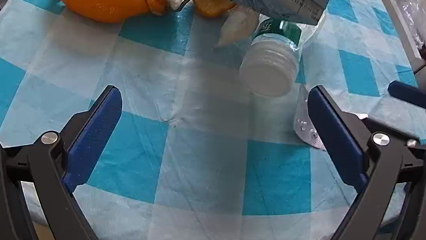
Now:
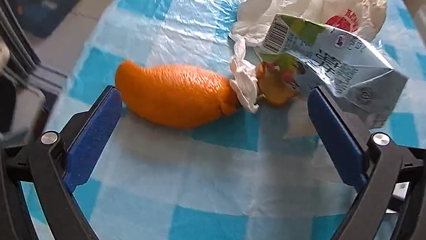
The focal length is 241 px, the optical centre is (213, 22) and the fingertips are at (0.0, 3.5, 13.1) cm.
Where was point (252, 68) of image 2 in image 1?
out of view
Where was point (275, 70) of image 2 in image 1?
out of view
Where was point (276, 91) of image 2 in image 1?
[210, 4]
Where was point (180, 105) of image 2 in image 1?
out of view
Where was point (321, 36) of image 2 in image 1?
out of view
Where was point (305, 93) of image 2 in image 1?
out of view
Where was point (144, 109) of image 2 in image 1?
[76, 1]
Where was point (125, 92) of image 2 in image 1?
out of view
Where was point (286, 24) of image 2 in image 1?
out of view
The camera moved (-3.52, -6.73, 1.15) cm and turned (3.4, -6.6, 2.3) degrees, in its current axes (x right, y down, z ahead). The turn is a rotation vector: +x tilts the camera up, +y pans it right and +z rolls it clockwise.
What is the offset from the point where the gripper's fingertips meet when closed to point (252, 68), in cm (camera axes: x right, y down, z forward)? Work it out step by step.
Match in image 1: out of view, so can't triangulate
Depth ≈ 18.1 cm
Right of the camera = (x - centre x) * depth / focal length = (252 - 213) * 18.1 / 241 = 2.9 cm
Down from the camera = (y - centre y) * depth / focal length = (68 - 22) * 18.1 / 241 = 3.5 cm
From the fingertips = (right, down, depth) - fingertips = (2.9, 3.5, 18.1) - (0.0, 3.5, 13.1) = (2.9, 0.0, 5.0) cm
Would the fingertips close on that exact spot? no
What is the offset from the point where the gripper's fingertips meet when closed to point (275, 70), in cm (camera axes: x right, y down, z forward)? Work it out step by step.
Match in image 1: out of view, so can't triangulate
Depth ≈ 19.8 cm
Right of the camera ≈ 5.2 cm
Down from the camera ≈ 4.1 cm
From the fingertips = (right, down, depth) - fingertips = (5.2, 4.1, 19.8) - (0.0, 3.5, 13.1) = (5.2, 0.6, 6.7) cm
Would the fingertips close on that exact spot? no
